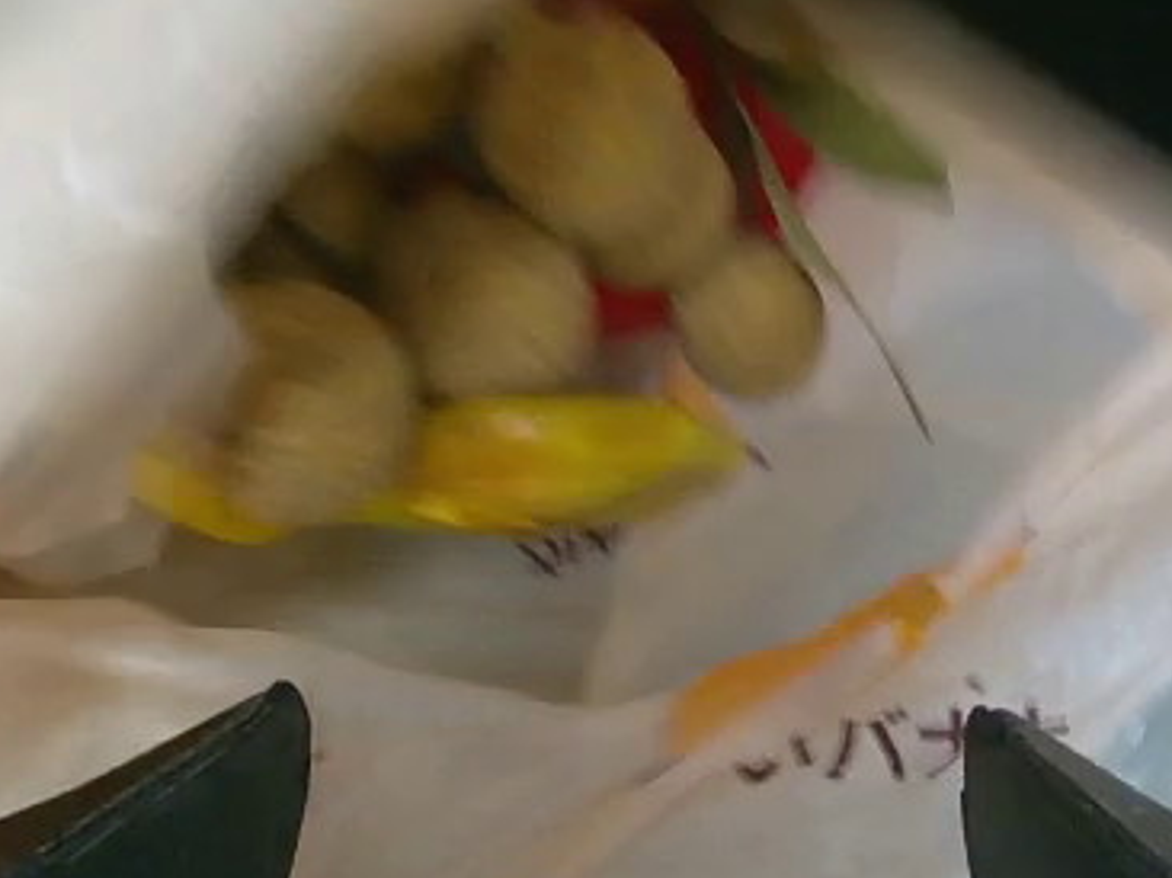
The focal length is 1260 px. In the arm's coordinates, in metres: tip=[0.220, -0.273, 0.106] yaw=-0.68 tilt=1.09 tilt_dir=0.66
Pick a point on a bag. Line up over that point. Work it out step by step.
Bag: at (667, 735)
Spot straight below the gripper: (603, 733)
Offset right in the image ≈ 0.008 m
Offset up in the image ≈ 0.000 m
Image right, in the arm's axes = (cos(yaw), sin(yaw)) = (cos(-0.68), sin(-0.68)) = (0.778, -0.629)
Image up, in the arm's axes = (-sin(yaw), cos(yaw)) = (0.629, 0.778)
Move = offset right * image right + offset up * image up = 0.008 * (0.778, -0.629) + 0.000 * (0.629, 0.778) = (0.006, -0.005) m
Goal = tip + move = (0.220, -0.273) + (0.006, -0.005) = (0.226, -0.278) m
Distance to move = sqrt(0.006^2 + (-0.005)^2) = 0.008 m
Already lined up (within 0.02 m)? 0.008 < 0.02, so yes
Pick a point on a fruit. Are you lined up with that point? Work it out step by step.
Fruit: at (754, 318)
Spot straight below the gripper: (603, 733)
Offset right in the image ≈ 0.016 m
Offset up in the image ≈ 0.054 m
Image right, in the arm's axes = (cos(yaw), sin(yaw)) = (cos(-0.68), sin(-0.68)) = (0.778, -0.629)
Image up, in the arm's axes = (-sin(yaw), cos(yaw)) = (0.629, 0.778)
Move = offset right * image right + offset up * image up = 0.016 * (0.778, -0.629) + 0.054 * (0.629, 0.778) = (0.046, 0.032) m
Goal = tip + move = (0.220, -0.273) + (0.046, 0.032) = (0.266, -0.241) m
Distance to move = sqrt(0.046^2 + 0.032^2) = 0.056 m
Lined up (within 0.02 m)? 0.056 >= 0.02, so no
